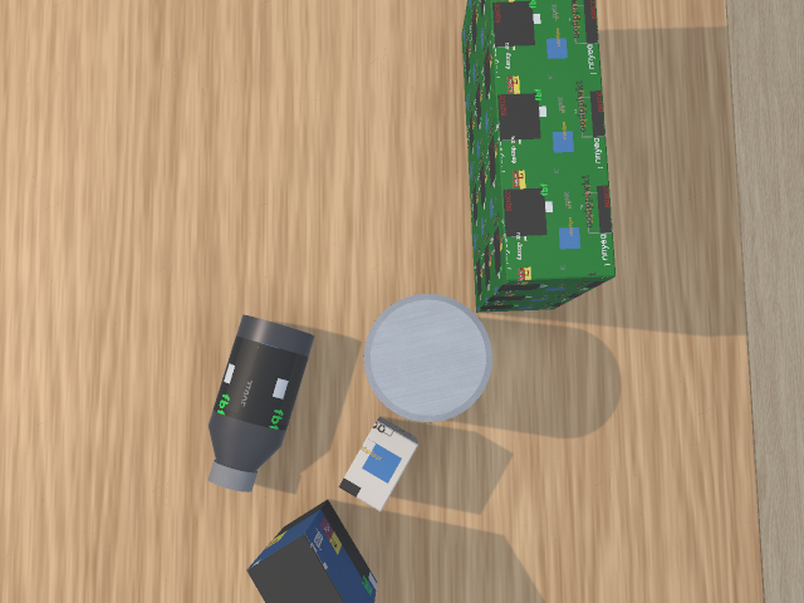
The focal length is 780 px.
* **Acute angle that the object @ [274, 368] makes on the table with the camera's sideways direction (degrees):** 74
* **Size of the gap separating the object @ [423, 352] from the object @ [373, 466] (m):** 0.010
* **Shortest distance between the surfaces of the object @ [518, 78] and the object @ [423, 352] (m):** 0.016
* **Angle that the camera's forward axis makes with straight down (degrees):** 6
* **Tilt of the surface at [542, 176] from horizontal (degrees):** 0
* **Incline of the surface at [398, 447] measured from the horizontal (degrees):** 0
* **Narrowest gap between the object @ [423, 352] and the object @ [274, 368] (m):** 0.039
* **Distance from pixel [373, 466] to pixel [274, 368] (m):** 0.092
